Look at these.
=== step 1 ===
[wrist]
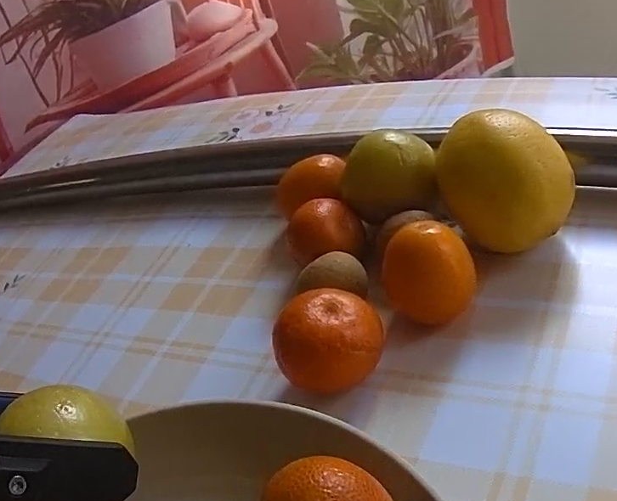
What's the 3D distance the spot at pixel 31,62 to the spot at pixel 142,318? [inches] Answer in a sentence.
Taking depth into account, the spot at pixel 31,62 and the spot at pixel 142,318 are 22 inches apart.
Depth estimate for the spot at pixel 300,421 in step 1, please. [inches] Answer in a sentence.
Seen from the camera, the spot at pixel 300,421 in step 1 lies at a depth of 7 inches.
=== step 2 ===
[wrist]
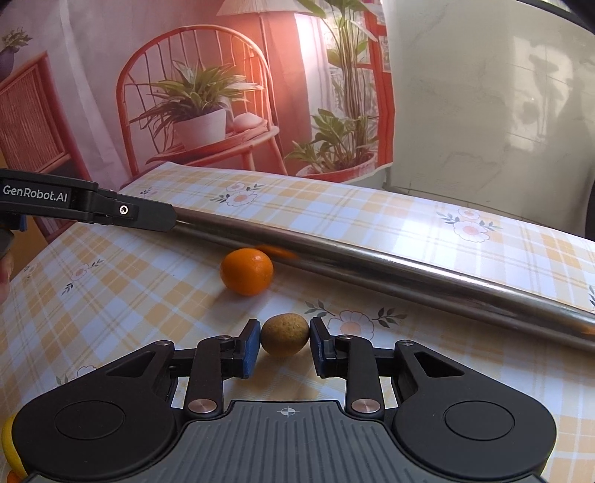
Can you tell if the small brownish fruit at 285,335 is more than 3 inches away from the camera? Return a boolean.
True
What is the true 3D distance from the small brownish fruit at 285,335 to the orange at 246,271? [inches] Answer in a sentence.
The distance of the small brownish fruit at 285,335 from the orange at 246,271 is about 3 inches.
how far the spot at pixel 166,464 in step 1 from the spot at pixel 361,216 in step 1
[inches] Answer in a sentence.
As the crow flies, the spot at pixel 166,464 in step 1 to the spot at pixel 361,216 in step 1 is 5 inches.
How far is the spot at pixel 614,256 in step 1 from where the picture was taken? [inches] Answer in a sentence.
The scene depth at the spot at pixel 614,256 in step 1 is 10 inches.
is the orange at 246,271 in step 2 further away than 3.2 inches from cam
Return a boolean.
True
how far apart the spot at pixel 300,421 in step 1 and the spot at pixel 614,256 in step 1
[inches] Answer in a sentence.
The actual distance between the spot at pixel 300,421 in step 1 and the spot at pixel 614,256 in step 1 is close to 6 inches.
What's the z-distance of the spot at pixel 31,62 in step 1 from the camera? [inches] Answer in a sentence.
From where the picture was taken, the spot at pixel 31,62 in step 1 is about 28 inches away.
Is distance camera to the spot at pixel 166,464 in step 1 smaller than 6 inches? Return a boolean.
False
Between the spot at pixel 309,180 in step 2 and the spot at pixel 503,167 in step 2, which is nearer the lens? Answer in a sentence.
Between the spot at pixel 503,167 in step 2 and the spot at pixel 309,180 in step 2, the one that comes first in depth is the spot at pixel 309,180 in step 2.
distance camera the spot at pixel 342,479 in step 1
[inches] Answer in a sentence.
Looking through the camera, the spot at pixel 342,479 in step 1 is about 5 inches away.
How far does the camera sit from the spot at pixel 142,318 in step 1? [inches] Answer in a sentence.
The camera sees the spot at pixel 142,318 in step 1 at a depth of 12 inches.
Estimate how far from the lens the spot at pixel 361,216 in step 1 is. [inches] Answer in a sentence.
The camera sees the spot at pixel 361,216 in step 1 at a depth of 11 inches.
